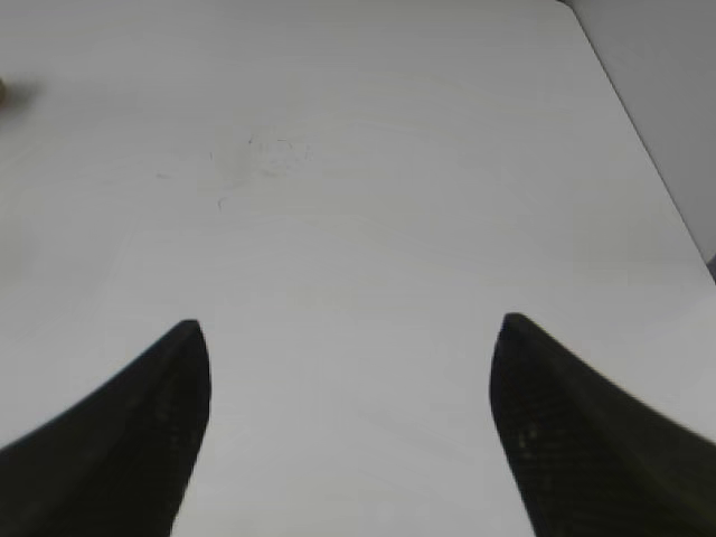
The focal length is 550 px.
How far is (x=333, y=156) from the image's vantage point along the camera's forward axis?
45.9 centimetres

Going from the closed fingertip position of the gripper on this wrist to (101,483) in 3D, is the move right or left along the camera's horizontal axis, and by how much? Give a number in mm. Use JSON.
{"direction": "left", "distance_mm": 31}

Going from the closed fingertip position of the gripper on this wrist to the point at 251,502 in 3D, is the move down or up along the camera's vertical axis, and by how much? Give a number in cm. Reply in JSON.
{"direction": "down", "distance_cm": 11.1}

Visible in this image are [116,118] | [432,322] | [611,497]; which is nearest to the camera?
[611,497]

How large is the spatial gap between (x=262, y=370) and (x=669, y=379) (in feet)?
0.843

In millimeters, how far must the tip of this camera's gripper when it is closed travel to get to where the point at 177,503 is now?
44

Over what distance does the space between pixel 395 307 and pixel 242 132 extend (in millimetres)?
211

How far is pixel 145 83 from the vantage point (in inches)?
19.84

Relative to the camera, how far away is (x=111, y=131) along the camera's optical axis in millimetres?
463

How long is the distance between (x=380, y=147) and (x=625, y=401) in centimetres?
39.9

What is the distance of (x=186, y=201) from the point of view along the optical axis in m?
0.421

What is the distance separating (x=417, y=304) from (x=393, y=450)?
10.0 centimetres

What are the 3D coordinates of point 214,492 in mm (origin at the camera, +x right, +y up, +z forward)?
(-79, -132, 298)

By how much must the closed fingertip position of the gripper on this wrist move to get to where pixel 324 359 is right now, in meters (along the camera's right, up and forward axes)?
(-0.021, -0.045, 0.227)

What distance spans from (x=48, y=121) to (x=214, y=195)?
0.551 ft

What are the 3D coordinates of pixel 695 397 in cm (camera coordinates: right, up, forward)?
(20.8, -9.3, 34.4)

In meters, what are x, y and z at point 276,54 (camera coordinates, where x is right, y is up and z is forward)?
(-0.082, 0.190, 0.541)

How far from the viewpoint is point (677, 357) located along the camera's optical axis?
361 mm

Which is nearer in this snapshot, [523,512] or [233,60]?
[523,512]

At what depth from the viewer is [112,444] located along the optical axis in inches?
2.91

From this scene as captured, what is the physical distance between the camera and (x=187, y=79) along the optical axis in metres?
0.510

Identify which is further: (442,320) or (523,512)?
(442,320)

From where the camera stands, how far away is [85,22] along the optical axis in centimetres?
55.7

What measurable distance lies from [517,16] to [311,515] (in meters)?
0.538

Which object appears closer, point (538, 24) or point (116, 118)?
point (116, 118)

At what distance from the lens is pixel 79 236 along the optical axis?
396mm

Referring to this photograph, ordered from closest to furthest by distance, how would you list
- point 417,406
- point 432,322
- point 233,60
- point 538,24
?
point 417,406 < point 432,322 < point 233,60 < point 538,24
